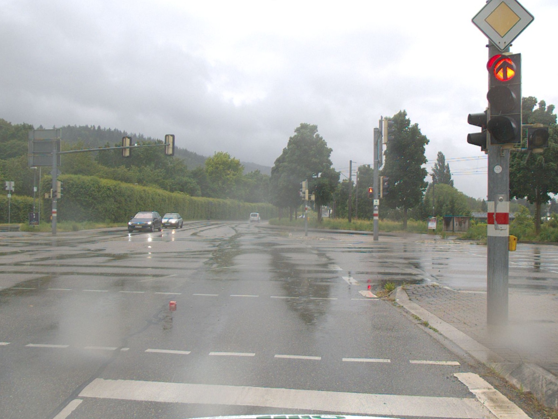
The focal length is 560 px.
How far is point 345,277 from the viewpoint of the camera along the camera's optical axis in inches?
517

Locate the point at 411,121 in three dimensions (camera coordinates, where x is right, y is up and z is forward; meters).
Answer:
(10.63, 6.74, 45.37)

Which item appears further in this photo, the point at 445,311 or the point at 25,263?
the point at 25,263

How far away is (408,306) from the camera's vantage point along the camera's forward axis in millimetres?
9026

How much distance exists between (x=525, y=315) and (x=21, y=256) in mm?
15155

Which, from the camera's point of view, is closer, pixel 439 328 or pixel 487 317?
pixel 439 328

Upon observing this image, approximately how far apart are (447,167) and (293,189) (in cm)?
4645

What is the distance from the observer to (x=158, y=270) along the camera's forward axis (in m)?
14.1

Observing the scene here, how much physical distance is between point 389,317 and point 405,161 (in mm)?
38588

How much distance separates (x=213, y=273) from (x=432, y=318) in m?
6.56

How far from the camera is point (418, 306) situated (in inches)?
354

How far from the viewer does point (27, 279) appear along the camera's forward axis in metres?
12.0

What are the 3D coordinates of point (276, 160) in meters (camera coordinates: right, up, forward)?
(-0.31, 5.40, 65.09)

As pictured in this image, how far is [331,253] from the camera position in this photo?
1999 cm

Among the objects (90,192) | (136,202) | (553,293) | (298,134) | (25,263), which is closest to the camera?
(553,293)

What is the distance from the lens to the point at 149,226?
41.4 m

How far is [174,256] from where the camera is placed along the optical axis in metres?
18.8

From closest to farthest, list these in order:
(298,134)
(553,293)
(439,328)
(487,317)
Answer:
(439,328)
(487,317)
(553,293)
(298,134)

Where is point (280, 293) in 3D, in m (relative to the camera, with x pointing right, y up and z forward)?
(0.03, -1.48, 10.41)

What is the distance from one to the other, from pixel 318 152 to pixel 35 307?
149ft

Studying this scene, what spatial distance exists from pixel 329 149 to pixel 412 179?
37.0ft

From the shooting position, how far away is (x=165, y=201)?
74.6 meters
